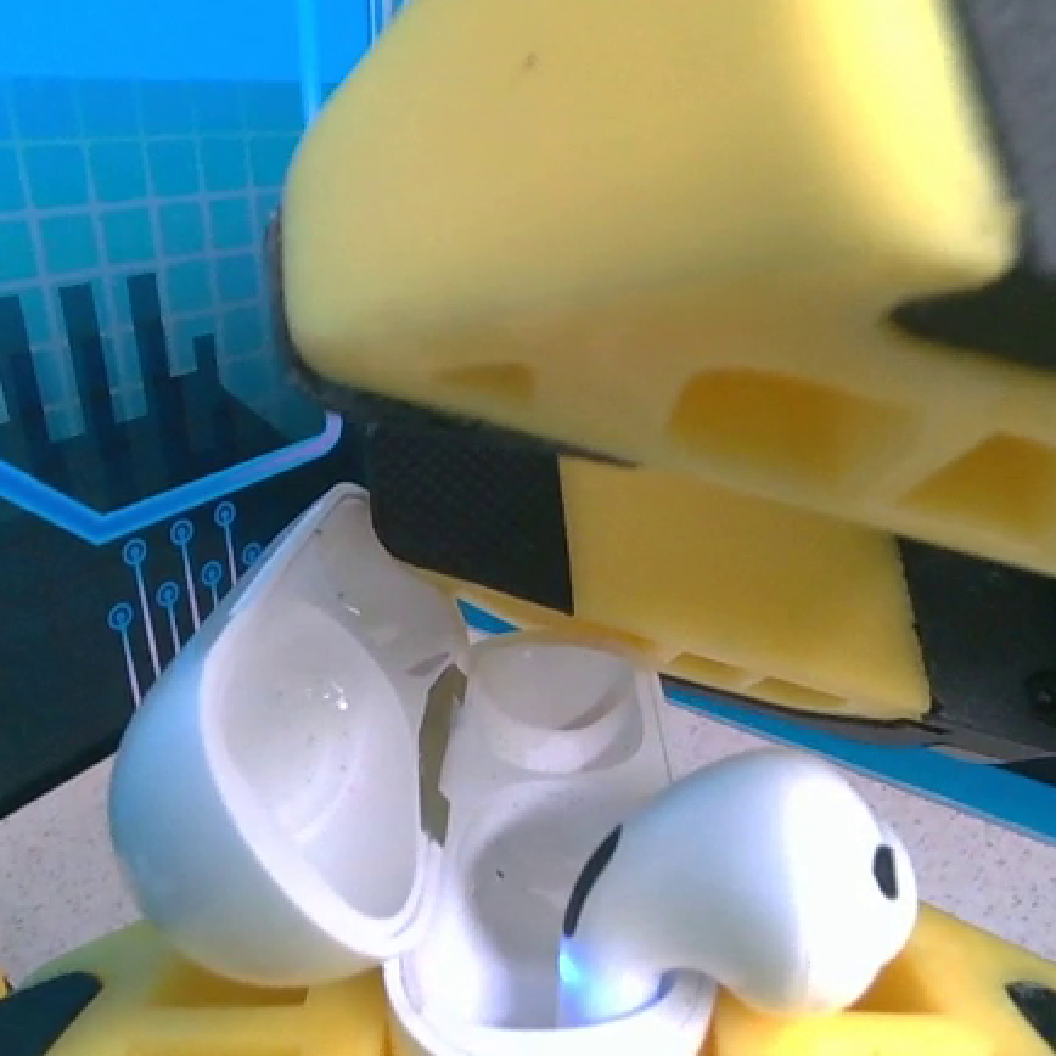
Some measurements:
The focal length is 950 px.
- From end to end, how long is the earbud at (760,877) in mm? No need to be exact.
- 19 mm
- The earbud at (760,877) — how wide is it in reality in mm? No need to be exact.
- 13 mm
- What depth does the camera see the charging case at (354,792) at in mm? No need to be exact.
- 60 mm
